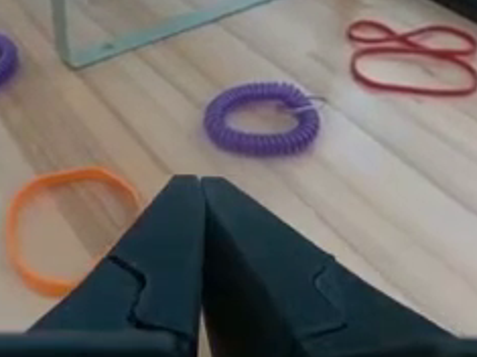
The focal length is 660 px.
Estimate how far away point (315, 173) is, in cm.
29.0
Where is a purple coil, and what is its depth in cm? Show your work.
Pixel: (254, 145)
Opposite edges: (203, 119), (319, 119)
Size in the image = 319 − 203 = 116 px
Real size ≈ 5.4 cm
Depth = focal length × real size ÷ size in the image = 660 × 5.4 ÷ 116 = 30.7 cm
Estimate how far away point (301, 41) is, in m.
0.377
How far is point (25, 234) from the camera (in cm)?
26.3
